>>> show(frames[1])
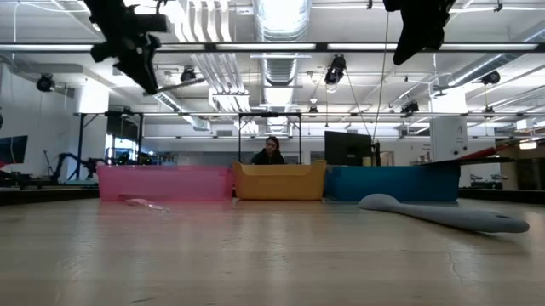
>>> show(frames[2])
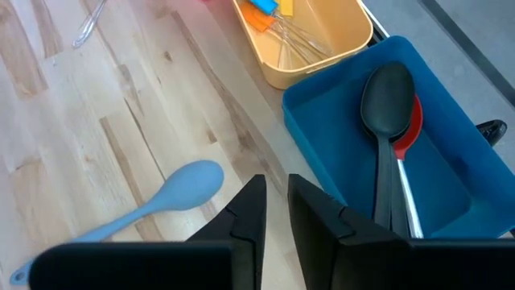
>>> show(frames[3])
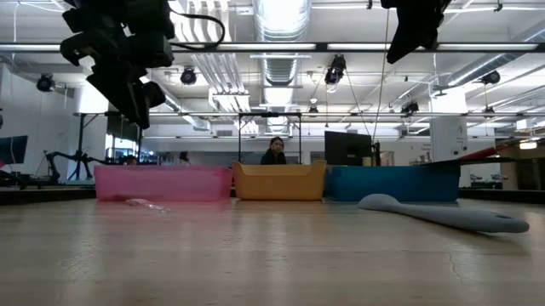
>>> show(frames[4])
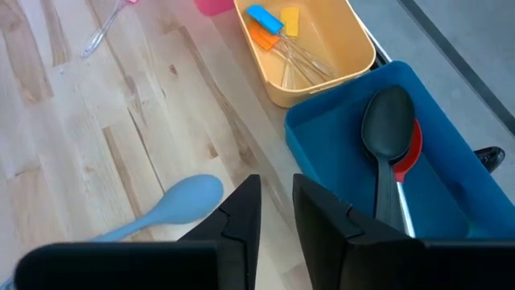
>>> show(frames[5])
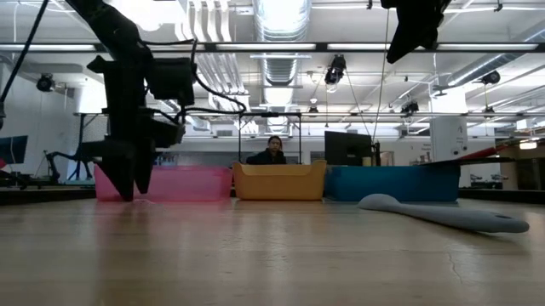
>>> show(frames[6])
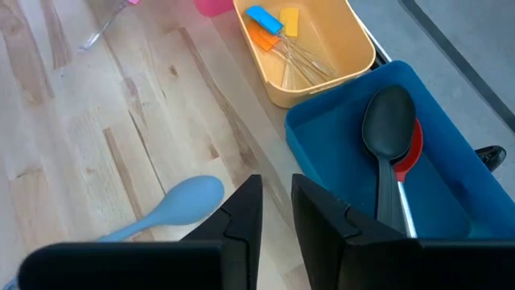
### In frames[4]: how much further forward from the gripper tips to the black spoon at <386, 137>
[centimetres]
22.4 centimetres

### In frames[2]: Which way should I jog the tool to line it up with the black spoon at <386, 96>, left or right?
right

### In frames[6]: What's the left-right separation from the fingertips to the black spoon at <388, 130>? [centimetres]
right: 16.1 centimetres

